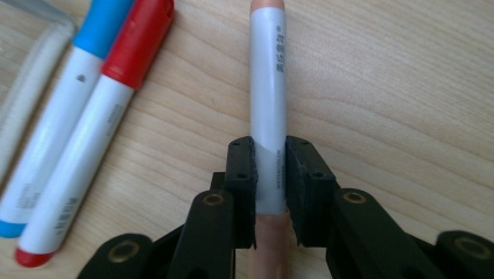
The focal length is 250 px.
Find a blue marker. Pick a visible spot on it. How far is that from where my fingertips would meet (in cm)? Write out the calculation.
Where the fingertips would meet: at (266, 154), depth ≈ 11.2 cm
Blue marker: at (77, 70), depth ≈ 10.8 cm
Ahead = object depth − fingertip depth = 10.8 − 11.2 = -0.4 cm
Right of the fingertips ≈ -8.2 cm
Down from the fingertips ≈ -3.6 cm
Distance = √(ahead² + right² + down²) = √((-0.4)² + (-8.2)² + (-3.6)²) = 9.0 cm
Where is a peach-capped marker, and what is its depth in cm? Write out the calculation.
Location: (268, 258)
Edge pixels: (253, 139), (285, 139)
Apparent span = 285 − 253 = 32 px
Real span ≈ 1.1 cm
Depth = focal length × real span ÷ apparent span = 250 × 1.1 ÷ 32 = 8.6 cm
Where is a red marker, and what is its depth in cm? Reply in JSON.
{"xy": [148, 21], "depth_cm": 10.9}
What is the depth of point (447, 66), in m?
0.11
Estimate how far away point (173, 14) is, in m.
0.12
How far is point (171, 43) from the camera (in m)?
0.12
